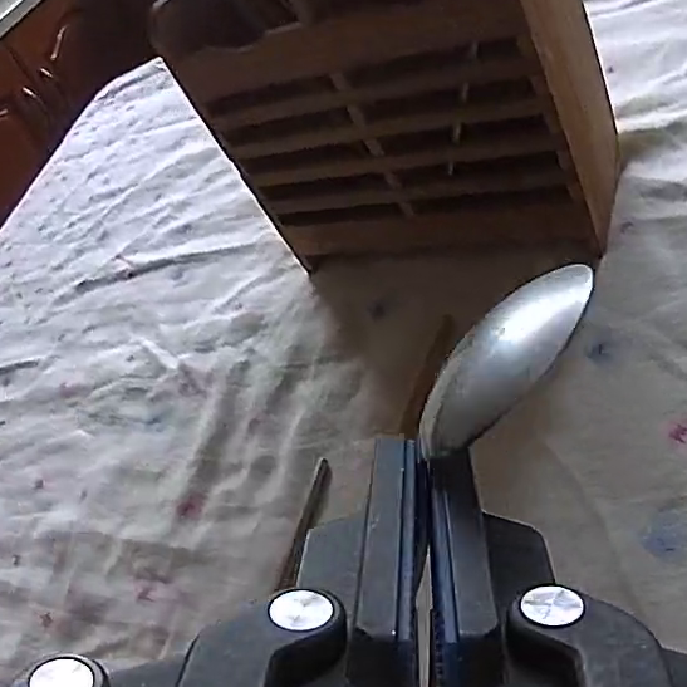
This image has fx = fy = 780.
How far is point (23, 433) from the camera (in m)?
0.35
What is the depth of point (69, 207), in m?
0.53
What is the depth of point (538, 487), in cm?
22.5
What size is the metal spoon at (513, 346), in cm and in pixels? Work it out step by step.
True size ≈ 3.7 cm
Edge pixels: (421, 439), (592, 268)
Apparent size = sqrt((592 - 421)^2 + (439 - 268)^2) = 242 px
